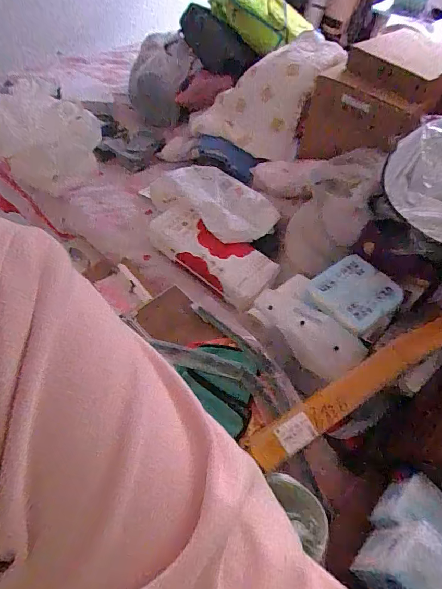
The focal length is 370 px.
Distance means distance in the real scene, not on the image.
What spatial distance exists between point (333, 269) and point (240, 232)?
0.354m

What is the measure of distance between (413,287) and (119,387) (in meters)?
1.009

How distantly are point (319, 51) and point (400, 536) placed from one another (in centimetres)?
145.8

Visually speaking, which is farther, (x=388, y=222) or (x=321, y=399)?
(x=388, y=222)

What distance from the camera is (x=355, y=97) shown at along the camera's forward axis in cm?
117.5

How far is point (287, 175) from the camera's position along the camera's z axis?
129.0cm

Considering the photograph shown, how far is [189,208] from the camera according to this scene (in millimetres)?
1254

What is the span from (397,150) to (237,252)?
55.0 cm

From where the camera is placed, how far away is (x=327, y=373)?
0.898m

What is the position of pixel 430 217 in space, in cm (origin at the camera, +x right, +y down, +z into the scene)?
(54.2, -19.9, 95.8)

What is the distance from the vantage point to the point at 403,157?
1.074m

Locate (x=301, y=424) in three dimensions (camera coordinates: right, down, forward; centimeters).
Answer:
(16.2, 26.4, 75.3)

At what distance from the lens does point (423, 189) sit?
971mm

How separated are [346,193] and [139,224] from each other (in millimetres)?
716

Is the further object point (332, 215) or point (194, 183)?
point (194, 183)

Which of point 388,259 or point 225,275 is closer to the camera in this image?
point 388,259

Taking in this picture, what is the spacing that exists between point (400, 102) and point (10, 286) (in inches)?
54.68

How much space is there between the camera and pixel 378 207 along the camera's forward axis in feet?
3.417

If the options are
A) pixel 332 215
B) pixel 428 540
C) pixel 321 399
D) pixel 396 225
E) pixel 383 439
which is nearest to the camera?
pixel 428 540

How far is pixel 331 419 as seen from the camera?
77.0 cm

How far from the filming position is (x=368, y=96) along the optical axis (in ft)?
3.824

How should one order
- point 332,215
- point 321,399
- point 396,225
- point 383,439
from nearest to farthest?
point 321,399
point 383,439
point 396,225
point 332,215

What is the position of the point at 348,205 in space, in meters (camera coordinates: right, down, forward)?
(0.380, -0.265, 1.101)
